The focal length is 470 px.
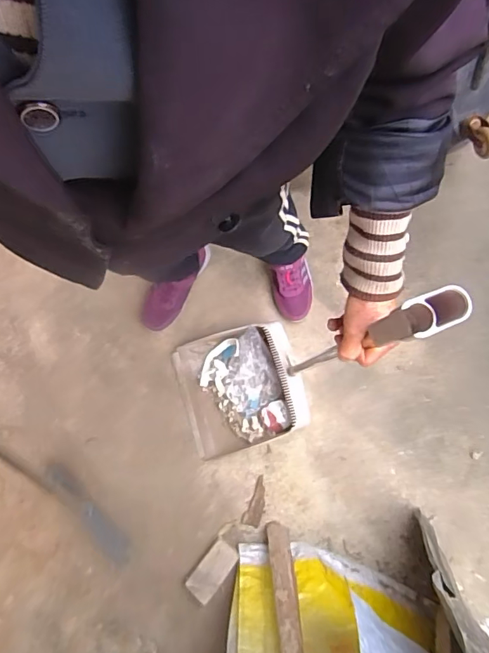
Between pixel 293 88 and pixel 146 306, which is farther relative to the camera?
pixel 146 306

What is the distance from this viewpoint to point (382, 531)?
1044 millimetres

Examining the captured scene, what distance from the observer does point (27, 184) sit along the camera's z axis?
22.4 centimetres

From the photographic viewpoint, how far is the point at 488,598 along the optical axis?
0.99m

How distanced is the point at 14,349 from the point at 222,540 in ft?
2.06

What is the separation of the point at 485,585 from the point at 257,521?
0.48 meters

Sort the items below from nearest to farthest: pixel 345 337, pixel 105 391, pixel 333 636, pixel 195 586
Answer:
pixel 345 337, pixel 333 636, pixel 195 586, pixel 105 391

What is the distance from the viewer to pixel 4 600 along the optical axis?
991 mm

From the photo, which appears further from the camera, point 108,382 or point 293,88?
point 108,382

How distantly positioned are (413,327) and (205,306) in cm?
82.7

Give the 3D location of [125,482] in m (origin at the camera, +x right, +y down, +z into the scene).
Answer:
(-0.251, 0.326, 1.025)

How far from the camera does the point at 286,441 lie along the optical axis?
108.3cm

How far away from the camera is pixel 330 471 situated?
106.0 centimetres

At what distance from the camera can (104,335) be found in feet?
3.64

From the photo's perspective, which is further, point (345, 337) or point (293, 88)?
point (345, 337)

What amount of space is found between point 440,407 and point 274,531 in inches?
18.16

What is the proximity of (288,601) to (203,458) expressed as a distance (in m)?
0.33

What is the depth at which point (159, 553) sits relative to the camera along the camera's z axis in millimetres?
1001

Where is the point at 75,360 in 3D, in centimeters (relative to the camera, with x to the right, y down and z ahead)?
(-38.9, 7.6, 110.1)

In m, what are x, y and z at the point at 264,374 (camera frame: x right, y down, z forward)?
(0.045, 0.106, 1.081)

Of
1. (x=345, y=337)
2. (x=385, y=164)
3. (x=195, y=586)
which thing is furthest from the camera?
(x=195, y=586)

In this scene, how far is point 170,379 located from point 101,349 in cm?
17.4

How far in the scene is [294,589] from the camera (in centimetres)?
87.7
